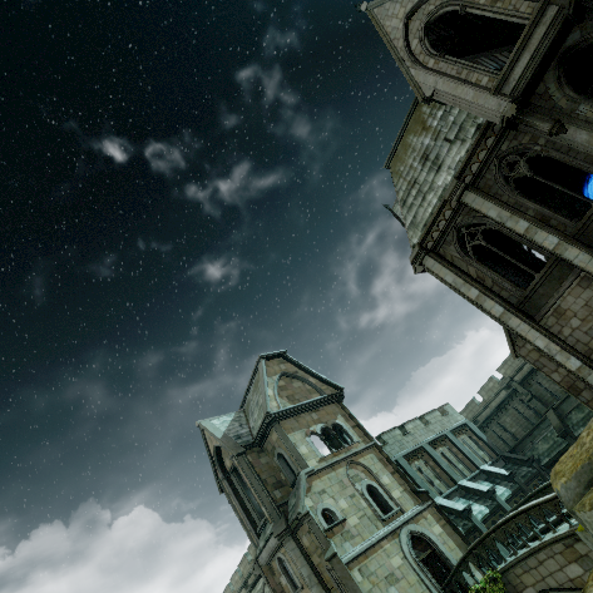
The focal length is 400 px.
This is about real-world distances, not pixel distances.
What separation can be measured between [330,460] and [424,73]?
66.3 ft

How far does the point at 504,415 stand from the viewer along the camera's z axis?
3677 centimetres

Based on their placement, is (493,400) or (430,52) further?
(493,400)

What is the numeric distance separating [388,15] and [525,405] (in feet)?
103

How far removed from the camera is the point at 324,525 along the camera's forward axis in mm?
19211

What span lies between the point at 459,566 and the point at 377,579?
368 centimetres

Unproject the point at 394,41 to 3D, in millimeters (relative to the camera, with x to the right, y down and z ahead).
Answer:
(4535, -11838, 20292)

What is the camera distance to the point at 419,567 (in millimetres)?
18863

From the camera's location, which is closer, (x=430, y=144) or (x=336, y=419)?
(x=430, y=144)

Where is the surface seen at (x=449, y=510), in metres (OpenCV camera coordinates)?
(9.72, 13.77, 25.02)

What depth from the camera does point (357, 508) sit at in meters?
20.8

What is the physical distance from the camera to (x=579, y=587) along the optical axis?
1380cm

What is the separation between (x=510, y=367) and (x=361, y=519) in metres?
22.6

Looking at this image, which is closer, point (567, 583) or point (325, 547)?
point (567, 583)

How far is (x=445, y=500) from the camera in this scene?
25571 mm

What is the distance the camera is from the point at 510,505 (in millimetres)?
26463

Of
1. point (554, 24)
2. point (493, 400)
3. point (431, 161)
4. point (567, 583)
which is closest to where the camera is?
point (567, 583)

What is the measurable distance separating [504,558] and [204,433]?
18411mm

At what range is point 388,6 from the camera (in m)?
20.5

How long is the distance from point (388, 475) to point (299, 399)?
712cm

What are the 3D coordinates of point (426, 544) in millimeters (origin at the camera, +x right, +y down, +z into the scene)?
(6767, 13001, 20220)

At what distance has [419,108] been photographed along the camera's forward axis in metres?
23.4

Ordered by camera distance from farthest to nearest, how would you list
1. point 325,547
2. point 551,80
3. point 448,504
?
point 448,504, point 325,547, point 551,80
